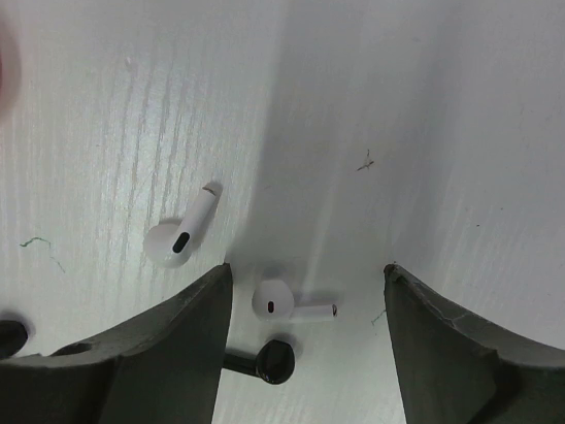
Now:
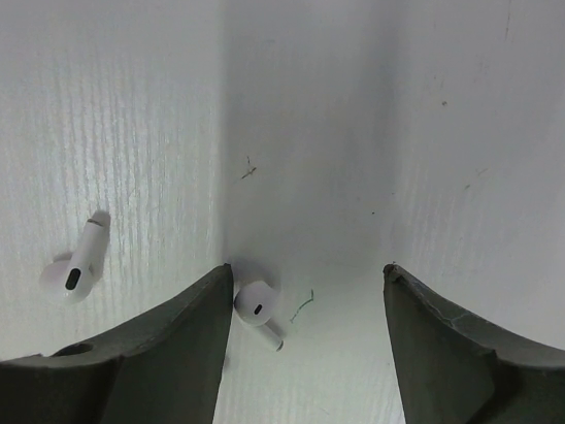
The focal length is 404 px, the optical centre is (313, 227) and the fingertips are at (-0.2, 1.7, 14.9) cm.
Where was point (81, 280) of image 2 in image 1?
[188, 244]
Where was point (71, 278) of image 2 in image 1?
[179, 241]
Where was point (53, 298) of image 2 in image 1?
[156, 259]
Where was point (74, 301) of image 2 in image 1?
[174, 265]
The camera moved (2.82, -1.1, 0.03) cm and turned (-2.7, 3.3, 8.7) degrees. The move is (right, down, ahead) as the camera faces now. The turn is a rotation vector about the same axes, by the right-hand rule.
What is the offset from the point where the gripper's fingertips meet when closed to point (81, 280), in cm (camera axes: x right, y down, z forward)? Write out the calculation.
In image 1: (188, 244)
Lens distortion: small
Without the rotation = (188, 244) rotated by (2.7, -3.3, -8.7) degrees = (165, 246)
Parallax in x = 165 - 81 = 84 px
Pixels from centre = 165 - 313 = -148 px
Depth = (focal length · move right - pixels from centre · move ahead) / parallax = (404 · 2.82 - (-148) · 0.03) / 84 = (1139.28 - (-4.44)) / 84 = 1143.72 / 84 = 13.6 cm
Right of the camera = (x - centre x) · depth / focal length = (81 - 313) · 13.6 / 404 = -7.8 cm
Down from the camera = (y - centre y) · depth / focal length = (280 - 227) · 13.6 / 404 = 1.8 cm
Offset = (right, down, depth) - fingertips = (-7.8, 1.8, 13.6) - (-0.2, 1.7, 14.9) = (-7.6, 0.1, -1.3) cm
Between the fingers? no
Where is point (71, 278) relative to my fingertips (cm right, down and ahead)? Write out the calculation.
In image 1: (179, 241)
Lens distortion: small
Without the rotation = (179, 241) rotated by (2.7, -3.3, -8.7) degrees = (155, 244)
Parallax in x = 155 - 71 = 84 px
Pixels from centre = 155 - 313 = -158 px
Depth = (focal length · move right - pixels from centre · move ahead) / parallax = (404 · 2.82 - (-158) · 0.03) / 84 = (1139.28 - (-4.74)) / 84 = 1144.02 / 84 = 13.6 cm
Right of the camera = (x - centre x) · depth / focal length = (71 - 313) · 13.6 / 404 = -8.1 cm
Down from the camera = (y - centre y) · depth / focal length = (278 - 227) · 13.6 / 404 = 1.7 cm
Offset = (right, down, depth) - fingertips = (-8.1, 1.7, 13.6) - (-0.2, 1.7, 14.9) = (-7.9, 0.0, -1.3) cm
Between the fingers? no
